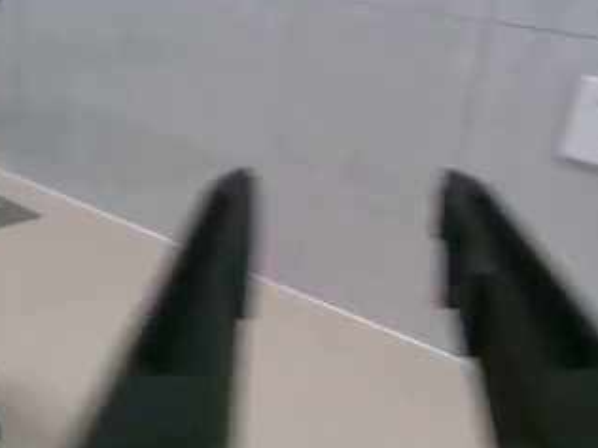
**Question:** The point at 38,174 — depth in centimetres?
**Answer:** 98.6 cm or so.

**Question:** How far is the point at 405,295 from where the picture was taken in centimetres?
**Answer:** About 73.1 cm.

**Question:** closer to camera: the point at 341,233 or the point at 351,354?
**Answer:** That would be the point at 351,354.

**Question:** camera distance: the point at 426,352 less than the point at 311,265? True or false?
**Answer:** True

